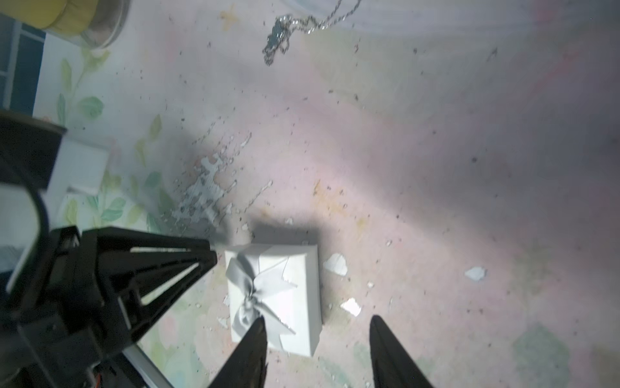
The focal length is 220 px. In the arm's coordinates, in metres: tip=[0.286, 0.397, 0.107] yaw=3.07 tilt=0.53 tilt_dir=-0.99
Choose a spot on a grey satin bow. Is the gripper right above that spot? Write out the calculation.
Grey satin bow: pixel (268, 283)
Where the gripper would land: (350, 260)
Gap right in the image ≈ -0.055 m
Gap up in the image ≈ -0.012 m
Image right, in the arm's axes = (cos(yaw), sin(yaw)) = (cos(3.07), sin(3.07)) = (-0.997, 0.072)
Image up, in the arm's axes = (-sin(yaw), cos(yaw)) = (-0.072, -0.997)
Move = gap right × image right + gap up × image up = -0.055 × (-0.997, 0.072) + (-0.012) × (-0.072, -0.997) = (0.056, 0.008) m
New position = tip + move = (0.286, 0.397) + (0.056, 0.008) = (0.342, 0.405) m
Distance to move = √(0.056² + 0.008²) = 0.057 m
Lined up (within 0.02 m)? 0.057 ≥ 0.02, so no
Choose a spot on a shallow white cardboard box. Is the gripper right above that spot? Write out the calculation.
Shallow white cardboard box: pixel (295, 305)
Where the gripper would land: (350, 260)
Gap right in the image ≈ -0.033 m
Gap up in the image ≈ -0.024 m
Image right, in the arm's axes = (cos(yaw), sin(yaw)) = (cos(3.07), sin(3.07)) = (-0.997, 0.072)
Image up, in the arm's axes = (-sin(yaw), cos(yaw)) = (-0.072, -0.997)
Move = gap right × image right + gap up × image up = -0.033 × (-0.997, 0.072) + (-0.024) × (-0.072, -0.997) = (0.035, 0.022) m
New position = tip + move = (0.286, 0.397) + (0.035, 0.022) = (0.321, 0.419) m
Distance to move = √(0.035² + 0.022²) = 0.041 m
Lined up (within 0.02 m)? 0.041 ≥ 0.02, so no
